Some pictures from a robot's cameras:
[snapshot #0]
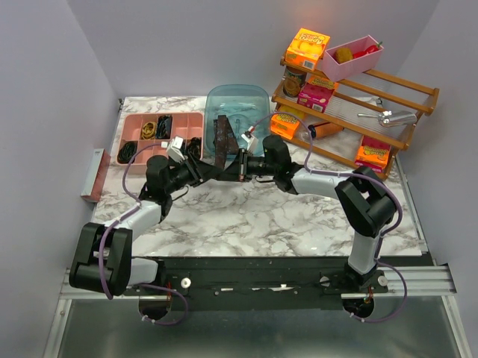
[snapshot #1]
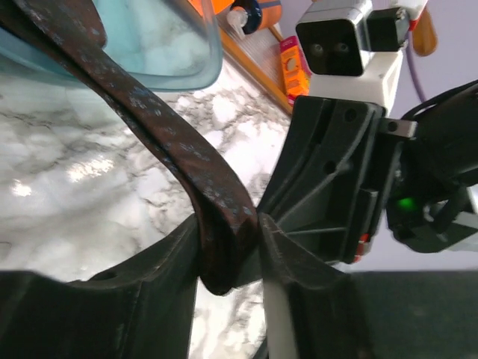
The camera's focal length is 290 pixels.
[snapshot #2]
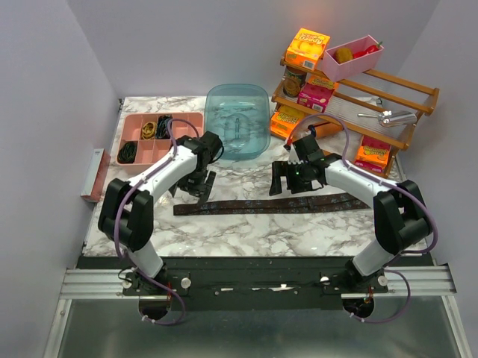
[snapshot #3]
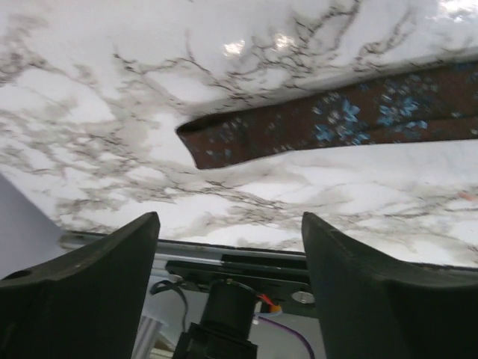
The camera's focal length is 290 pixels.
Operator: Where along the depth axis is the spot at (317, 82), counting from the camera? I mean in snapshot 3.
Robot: 6.7 inches.
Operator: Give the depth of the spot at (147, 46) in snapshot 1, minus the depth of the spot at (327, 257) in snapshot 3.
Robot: 9.0 inches.
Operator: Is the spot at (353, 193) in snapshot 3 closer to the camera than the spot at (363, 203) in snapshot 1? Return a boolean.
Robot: False
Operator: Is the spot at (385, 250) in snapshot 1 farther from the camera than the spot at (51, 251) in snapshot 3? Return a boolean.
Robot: True
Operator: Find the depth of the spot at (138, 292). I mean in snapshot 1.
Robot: 2.4 inches.
